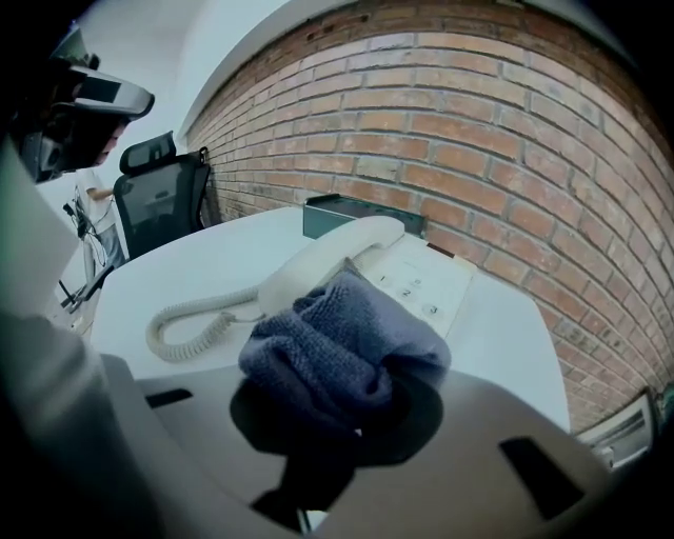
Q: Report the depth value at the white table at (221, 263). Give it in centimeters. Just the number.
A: 25.3
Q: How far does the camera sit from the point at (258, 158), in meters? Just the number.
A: 0.579
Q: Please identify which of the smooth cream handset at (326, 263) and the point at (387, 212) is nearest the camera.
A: smooth cream handset at (326, 263)
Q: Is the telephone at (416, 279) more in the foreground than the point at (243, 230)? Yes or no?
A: yes
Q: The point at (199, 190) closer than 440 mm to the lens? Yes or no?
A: no
